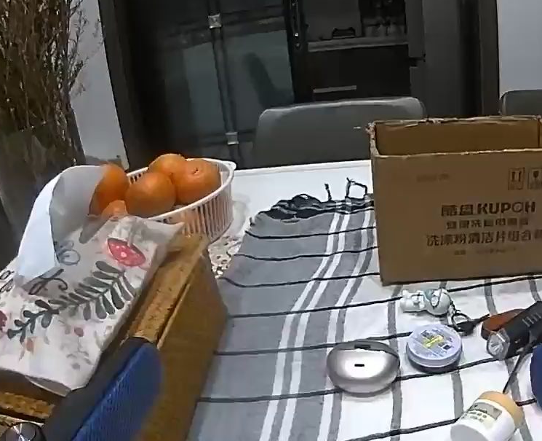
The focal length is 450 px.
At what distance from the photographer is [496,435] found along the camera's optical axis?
0.249 m

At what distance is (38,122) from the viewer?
432mm

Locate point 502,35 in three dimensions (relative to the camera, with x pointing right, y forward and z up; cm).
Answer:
(83.5, 139.5, 69.4)

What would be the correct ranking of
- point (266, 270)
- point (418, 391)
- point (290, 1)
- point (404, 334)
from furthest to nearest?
point (290, 1), point (266, 270), point (404, 334), point (418, 391)

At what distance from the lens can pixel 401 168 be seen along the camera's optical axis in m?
0.422

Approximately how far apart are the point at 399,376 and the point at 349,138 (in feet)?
2.038

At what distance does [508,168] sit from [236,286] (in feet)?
1.109

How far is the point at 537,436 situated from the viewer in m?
0.265

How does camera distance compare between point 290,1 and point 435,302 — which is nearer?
point 435,302

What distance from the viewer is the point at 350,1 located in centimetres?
346.1

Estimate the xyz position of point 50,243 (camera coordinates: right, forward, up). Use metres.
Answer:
(-0.151, 0.278, -0.015)

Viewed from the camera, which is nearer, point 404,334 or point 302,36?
point 404,334

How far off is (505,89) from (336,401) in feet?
5.058

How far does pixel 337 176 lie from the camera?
82.0 centimetres

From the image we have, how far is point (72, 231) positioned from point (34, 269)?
83 millimetres

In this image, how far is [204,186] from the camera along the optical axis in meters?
0.622

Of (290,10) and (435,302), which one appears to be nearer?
(435,302)

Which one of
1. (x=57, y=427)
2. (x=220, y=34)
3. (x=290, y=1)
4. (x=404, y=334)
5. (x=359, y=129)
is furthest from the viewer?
(x=220, y=34)

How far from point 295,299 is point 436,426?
0.227 m

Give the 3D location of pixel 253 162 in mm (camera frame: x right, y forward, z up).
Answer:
(-38, 946, 123)

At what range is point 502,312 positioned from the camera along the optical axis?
405mm

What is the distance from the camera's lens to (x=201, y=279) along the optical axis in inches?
16.58

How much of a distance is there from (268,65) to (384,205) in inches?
56.76
